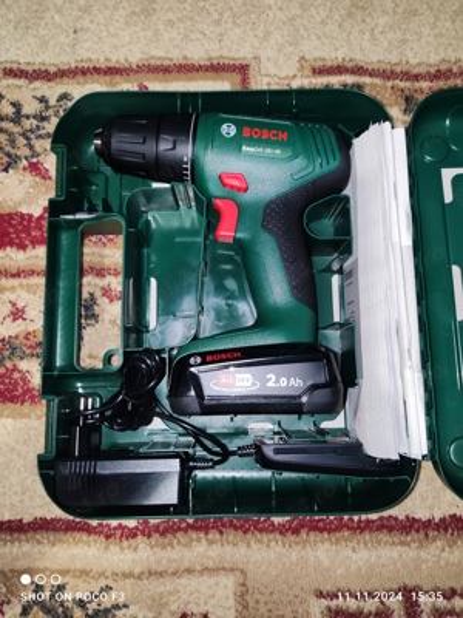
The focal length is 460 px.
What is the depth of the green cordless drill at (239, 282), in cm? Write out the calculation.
Edges: (214, 114), (214, 415)
Real size ≈ 21.4 cm
Size in pixels = 415 − 114 = 301 px
Depth = focal length × real size ÷ size in pixels = 460 × 21.4 ÷ 301 = 32.7 cm
